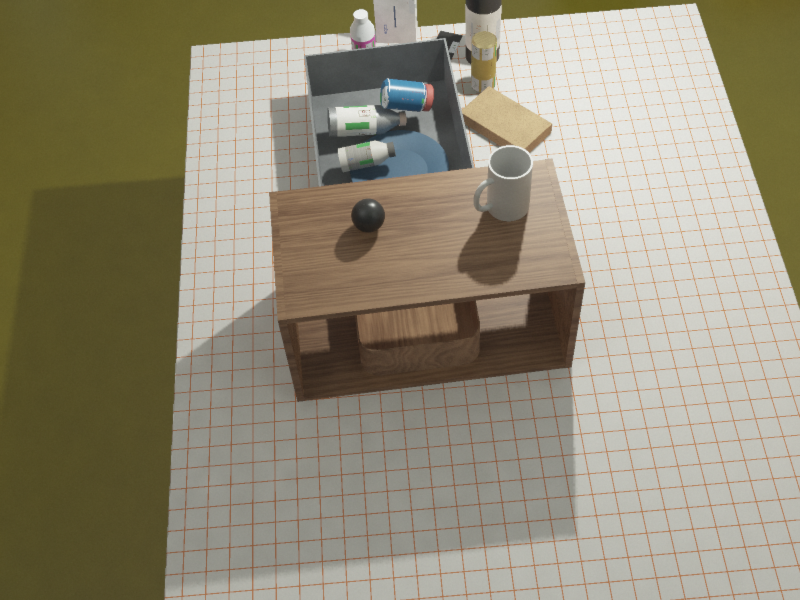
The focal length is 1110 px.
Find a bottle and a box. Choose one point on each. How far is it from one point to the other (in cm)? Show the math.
Bottle: at (362, 120), depth: about 226.9 cm
Box: at (505, 121), depth: about 230.8 cm
Gap in the image plane: about 29.7 cm
Depth gap = 230.8 - 226.9 = 3.9 cm
Distance = sqrt(gap in the image plane^2 + depth gap^2) = sqrt(29.7^2 + 3.9^2) = 30.0 cm
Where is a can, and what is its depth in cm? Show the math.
Position in the image: (483, 61)
Edges: (484, 31), (484, 89)
Size in pixels = 89 - 31 = 58 px
True size: about 12.8 cm
Depth = focal length * true size / size in pixels = 1110 * 12.8 / 58 = 245.0 cm
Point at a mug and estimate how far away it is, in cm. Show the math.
Position in the image: (505, 190)
Edges: (495, 217), (522, 148)
Size in pixels = sqrt((522 - 495)^2 + (217 - 148)^2) = 74 px
True size: about 12.6 cm
Depth = focal length * true size / size in pixels = 1110 * 12.6 / 74 = 189.0 cm
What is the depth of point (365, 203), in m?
1.821
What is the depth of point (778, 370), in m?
1.976
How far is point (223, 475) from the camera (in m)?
1.906
